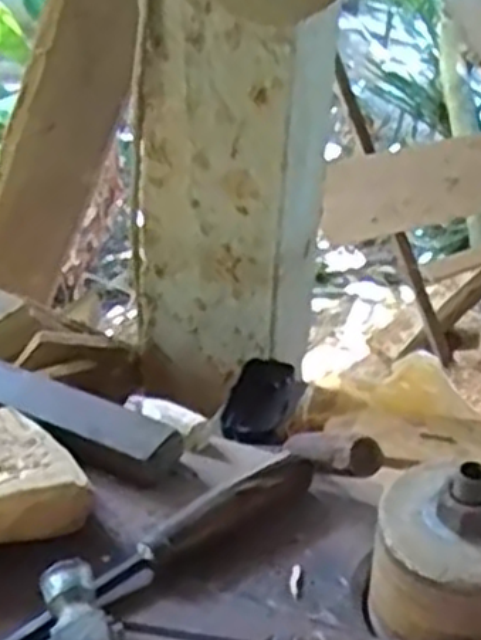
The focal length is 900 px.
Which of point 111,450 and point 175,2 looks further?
point 175,2

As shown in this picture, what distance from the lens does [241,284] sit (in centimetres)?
88.5

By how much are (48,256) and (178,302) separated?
286 mm

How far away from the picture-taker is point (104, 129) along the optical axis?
106.0cm

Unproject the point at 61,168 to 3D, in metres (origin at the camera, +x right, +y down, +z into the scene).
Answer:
(-0.201, -0.174, 1.059)

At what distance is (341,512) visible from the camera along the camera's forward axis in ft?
2.011

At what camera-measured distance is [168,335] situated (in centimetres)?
95.2

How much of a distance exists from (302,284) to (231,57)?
0.830 feet

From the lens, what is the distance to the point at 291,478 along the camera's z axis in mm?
616

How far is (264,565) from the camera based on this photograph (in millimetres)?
580

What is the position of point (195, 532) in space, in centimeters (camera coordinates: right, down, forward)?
(-2.7, 13.6, 58.6)

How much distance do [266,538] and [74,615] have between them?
136 millimetres

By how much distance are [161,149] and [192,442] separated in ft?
0.970

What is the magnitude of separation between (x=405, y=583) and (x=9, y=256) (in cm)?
74.6

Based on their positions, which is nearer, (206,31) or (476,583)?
(476,583)

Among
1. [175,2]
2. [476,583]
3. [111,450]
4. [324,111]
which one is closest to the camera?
[476,583]

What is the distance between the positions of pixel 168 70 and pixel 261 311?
246 mm

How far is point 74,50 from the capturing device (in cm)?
92.5

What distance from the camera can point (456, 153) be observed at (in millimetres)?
2016

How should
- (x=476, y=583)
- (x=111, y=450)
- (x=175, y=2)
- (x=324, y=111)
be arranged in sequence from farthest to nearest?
(x=324, y=111), (x=175, y=2), (x=111, y=450), (x=476, y=583)

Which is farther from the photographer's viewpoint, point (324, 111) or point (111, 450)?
point (324, 111)

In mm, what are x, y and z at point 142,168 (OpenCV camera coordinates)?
(-91, -144, 868)

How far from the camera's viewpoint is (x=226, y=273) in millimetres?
884
